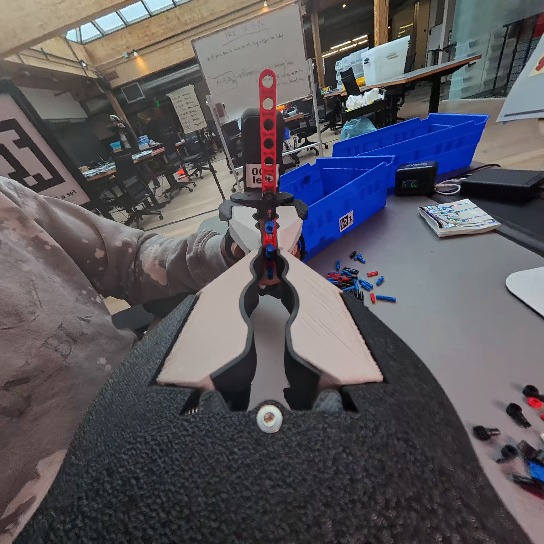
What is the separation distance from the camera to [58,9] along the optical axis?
3.663 metres

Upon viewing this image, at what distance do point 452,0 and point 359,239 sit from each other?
22.258 ft

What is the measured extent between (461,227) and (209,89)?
241.8 cm

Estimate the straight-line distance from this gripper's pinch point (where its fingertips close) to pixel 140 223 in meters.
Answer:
4.198

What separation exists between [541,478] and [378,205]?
43.9 centimetres

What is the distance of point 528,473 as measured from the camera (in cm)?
15.4

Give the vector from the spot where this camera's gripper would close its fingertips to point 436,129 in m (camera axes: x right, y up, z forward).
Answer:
(0.462, 0.384, 0.487)

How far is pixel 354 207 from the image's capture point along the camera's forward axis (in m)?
0.433

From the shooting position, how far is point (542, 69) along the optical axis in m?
0.225

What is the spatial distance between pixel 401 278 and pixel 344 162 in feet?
1.116

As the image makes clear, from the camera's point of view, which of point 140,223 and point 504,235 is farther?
point 140,223

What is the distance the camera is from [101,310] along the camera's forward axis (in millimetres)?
346

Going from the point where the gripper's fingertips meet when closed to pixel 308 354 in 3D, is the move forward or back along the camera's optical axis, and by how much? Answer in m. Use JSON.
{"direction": "back", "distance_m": 0.082}

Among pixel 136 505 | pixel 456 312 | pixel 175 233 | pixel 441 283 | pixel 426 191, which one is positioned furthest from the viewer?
pixel 175 233

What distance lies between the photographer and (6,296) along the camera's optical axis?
0.240 metres

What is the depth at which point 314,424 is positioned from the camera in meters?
0.051

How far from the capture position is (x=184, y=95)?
2.010 meters

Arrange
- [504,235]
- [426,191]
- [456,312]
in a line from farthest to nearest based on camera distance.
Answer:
[426,191]
[504,235]
[456,312]

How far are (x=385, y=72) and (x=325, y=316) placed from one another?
15.918 ft

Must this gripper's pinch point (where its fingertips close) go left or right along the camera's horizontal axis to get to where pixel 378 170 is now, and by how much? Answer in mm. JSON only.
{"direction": "right", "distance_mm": 199}

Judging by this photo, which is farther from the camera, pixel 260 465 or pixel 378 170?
pixel 378 170

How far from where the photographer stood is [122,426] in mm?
54

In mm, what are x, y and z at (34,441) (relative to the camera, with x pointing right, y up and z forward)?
(-225, -161, 217)

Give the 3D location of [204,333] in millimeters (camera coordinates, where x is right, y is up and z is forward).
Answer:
(-23, -21, 78)

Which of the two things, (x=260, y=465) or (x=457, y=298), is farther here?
(x=457, y=298)

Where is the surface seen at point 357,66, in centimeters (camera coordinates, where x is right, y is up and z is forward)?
(152.8, 367.7, 408.2)

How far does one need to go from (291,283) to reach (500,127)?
4.133 meters
